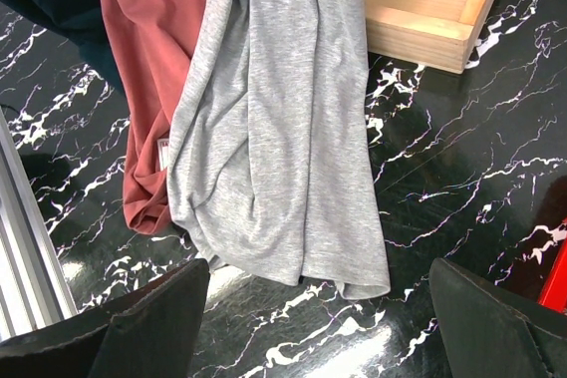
**Question:** remaining TCP advance to the navy garment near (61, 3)?
Options: 0.512 m | 0.307 m
**Answer:** 0.307 m

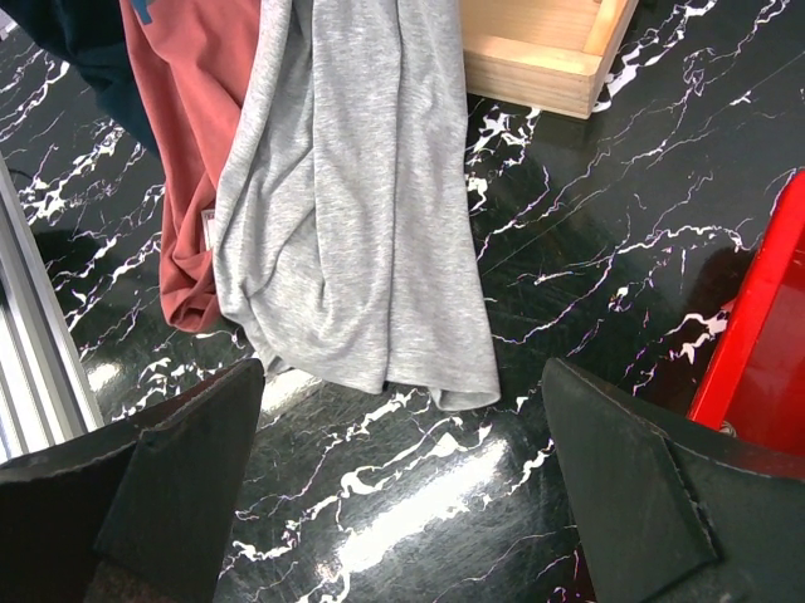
**Question:** remaining TCP advance to the navy garment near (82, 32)?
Options: 0.900 m | 1.509 m | 0.537 m | 0.321 m
**Answer:** 0.321 m

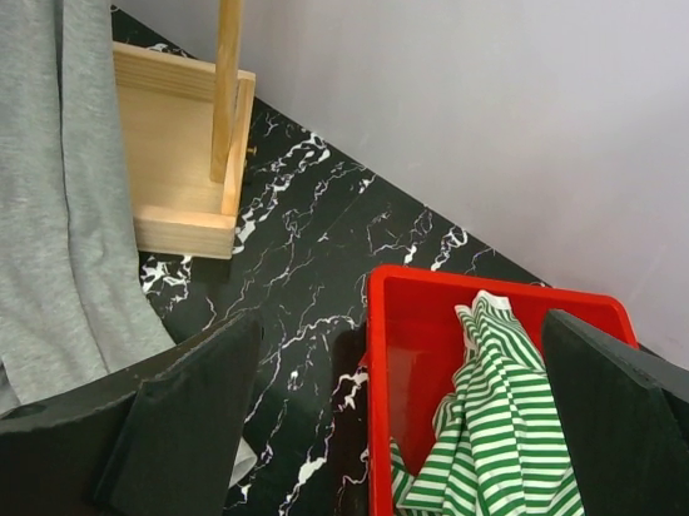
**Question:** remaining TCP advance to the green-striped garment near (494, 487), in metres?
**Answer:** 0.017 m.

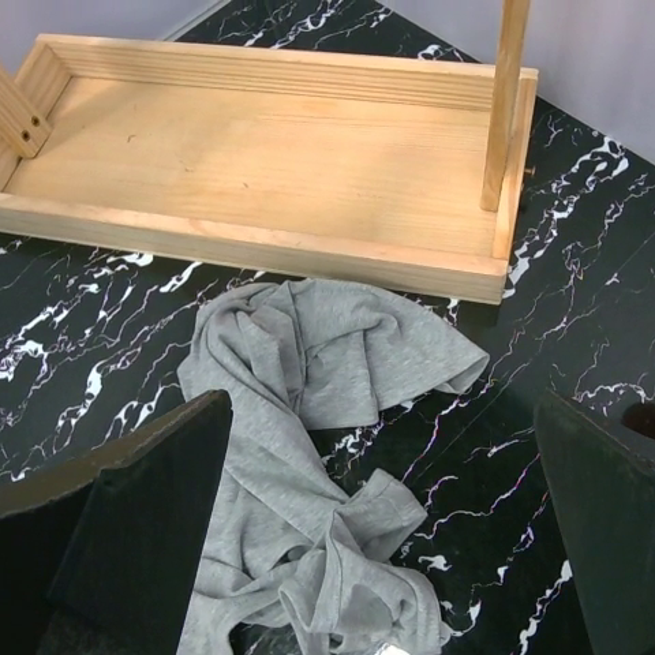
**Question:** remaining TCP advance to the wooden tray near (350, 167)?
Options: 0.210 m | 0.109 m | 0.405 m | 0.780 m
**Answer:** 0.405 m

